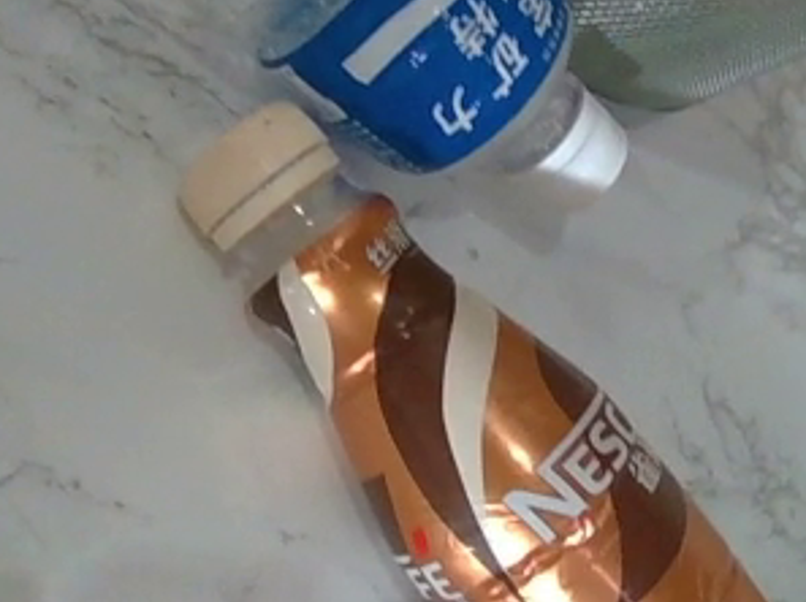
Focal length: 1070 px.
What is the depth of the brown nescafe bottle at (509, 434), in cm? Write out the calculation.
Actual size ≈ 5.1 cm
Edge pixels: (387, 534), (583, 375)
Size in pixels = √((583 - 387)² + (534 - 375)²) = 252 px
Distance from the camera = focal length · actual size / size in pixels = 1070 · 5.1 / 252 = 21.7 cm
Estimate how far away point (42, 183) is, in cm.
20.9
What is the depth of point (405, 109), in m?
0.235
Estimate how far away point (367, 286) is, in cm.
21.2
